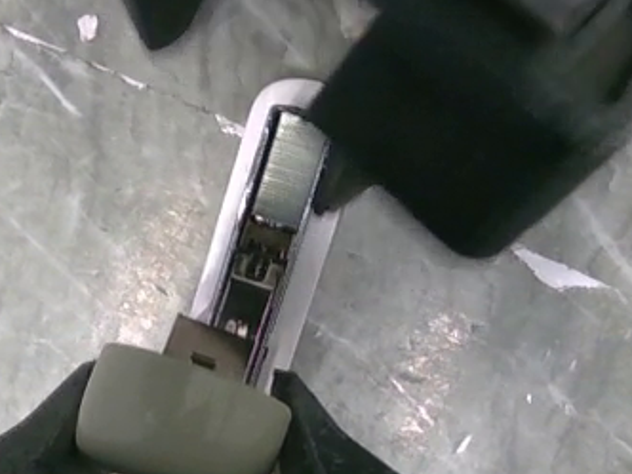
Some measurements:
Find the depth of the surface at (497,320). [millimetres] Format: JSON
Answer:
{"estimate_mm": 206}
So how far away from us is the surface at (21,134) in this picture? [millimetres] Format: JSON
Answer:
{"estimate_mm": 199}
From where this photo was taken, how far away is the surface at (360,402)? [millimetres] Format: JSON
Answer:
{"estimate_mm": 207}
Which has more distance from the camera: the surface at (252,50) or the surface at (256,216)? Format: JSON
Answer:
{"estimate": "surface at (252,50)"}
